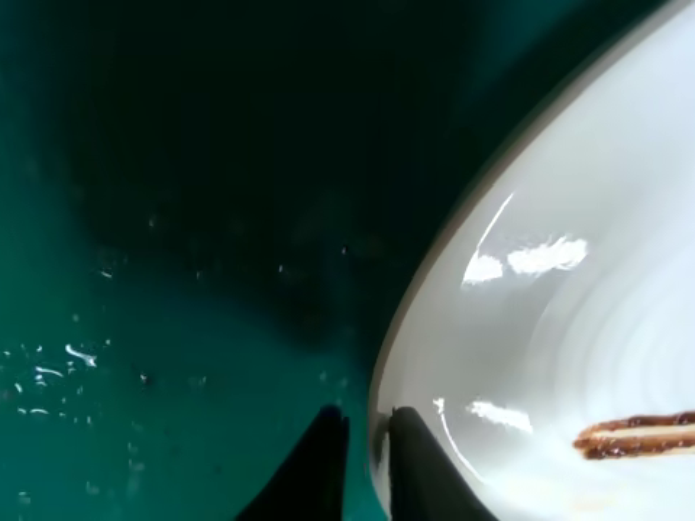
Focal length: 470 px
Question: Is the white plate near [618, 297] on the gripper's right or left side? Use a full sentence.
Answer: To center on the white plate near [618, 297], the arm must translate right.

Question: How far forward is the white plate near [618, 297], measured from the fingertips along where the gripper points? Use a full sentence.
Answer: Looking down the gripper's axis, the fingertips are behind the white plate near [618, 297] by 0.016m.

